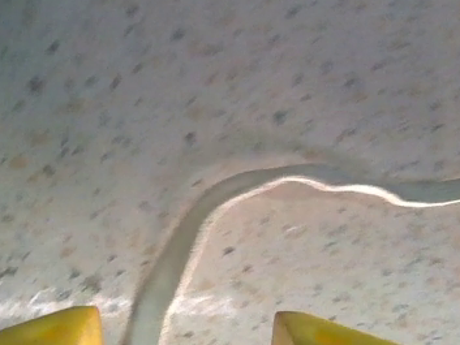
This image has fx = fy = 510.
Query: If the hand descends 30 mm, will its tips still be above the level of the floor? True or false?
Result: True.
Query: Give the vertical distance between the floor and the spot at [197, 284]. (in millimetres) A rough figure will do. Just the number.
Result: 0
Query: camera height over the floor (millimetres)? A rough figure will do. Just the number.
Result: 114
